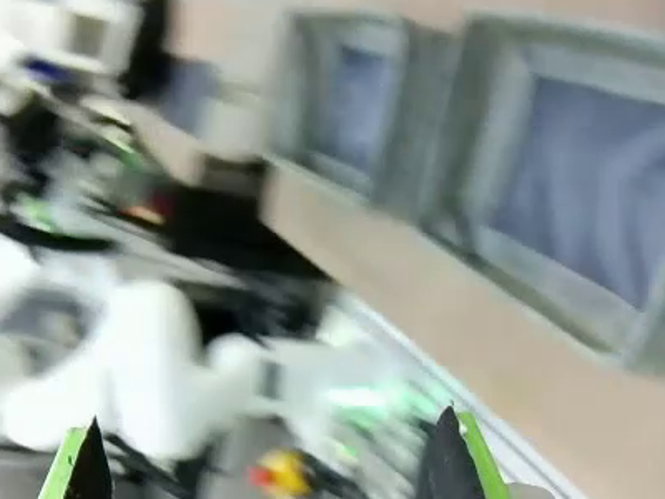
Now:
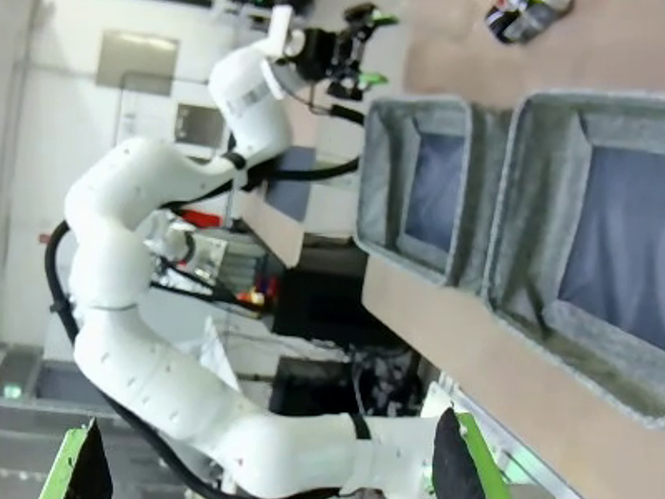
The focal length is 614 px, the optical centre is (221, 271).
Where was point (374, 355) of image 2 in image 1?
[262, 279]
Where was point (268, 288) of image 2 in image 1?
[159, 201]
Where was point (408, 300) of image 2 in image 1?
[318, 218]
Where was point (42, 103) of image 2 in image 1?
out of view
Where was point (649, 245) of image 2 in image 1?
[592, 181]
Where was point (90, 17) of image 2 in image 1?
out of view
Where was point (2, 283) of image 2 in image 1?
out of view
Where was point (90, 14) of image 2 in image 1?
out of view
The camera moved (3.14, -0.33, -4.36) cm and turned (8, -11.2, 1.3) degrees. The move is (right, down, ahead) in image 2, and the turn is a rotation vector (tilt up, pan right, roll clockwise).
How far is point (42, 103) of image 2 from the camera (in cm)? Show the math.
Same point in image 1: out of view, so can't triangulate
Depth by eye: about 540.0 cm
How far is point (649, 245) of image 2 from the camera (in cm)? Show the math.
Same point in image 1: (592, 181)
Lens distortion: too large to triangulate
Depth by eye: about 42.7 cm
